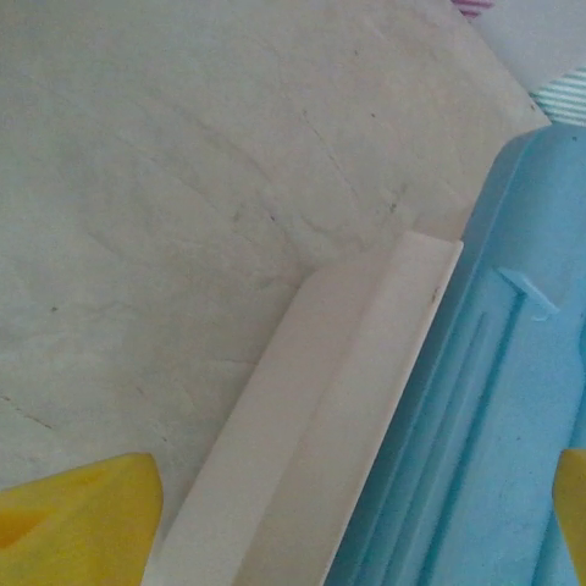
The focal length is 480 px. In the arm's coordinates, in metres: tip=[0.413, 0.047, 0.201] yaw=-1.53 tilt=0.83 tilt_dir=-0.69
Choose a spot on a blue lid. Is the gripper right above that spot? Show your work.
Blue lid: at (585, 330)
Going straight down, the gripper lands at: (329, 467)
Offset right in the picture ≈ 0.084 m
Offset up in the picture ≈ 0.030 m
Picture right, in the arm's axes = (cos(yaw), sin(yaw)) = (cos(-1.53), sin(-1.53)) = (0.041, -0.999)
Picture up, in the arm's axes = (-sin(yaw), cos(yaw)) = (0.999, 0.041)
Move = offset right * picture right + offset up * picture up = 0.084 * (0.041, -0.999) + 0.030 * (0.999, 0.041) = (0.033, -0.083) m
New position = tip + move = (0.413, 0.047) + (0.033, -0.083) = (0.446, -0.036) m
Distance to move = sqrt(0.033^2 + (-0.083)^2) = 0.089 m
Lined up (within 0.02 m)? 0.089 >= 0.02, so no
